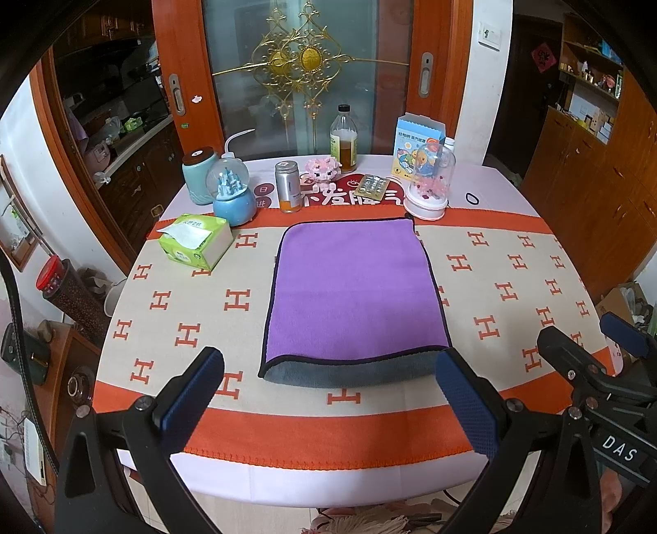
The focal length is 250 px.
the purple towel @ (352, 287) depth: 43 centimeters
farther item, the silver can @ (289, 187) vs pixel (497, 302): The silver can @ (289, 187)
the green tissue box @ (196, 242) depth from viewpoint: 42 centimeters
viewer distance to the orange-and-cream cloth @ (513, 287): 43 centimeters
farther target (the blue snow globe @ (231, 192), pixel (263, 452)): The blue snow globe @ (231, 192)
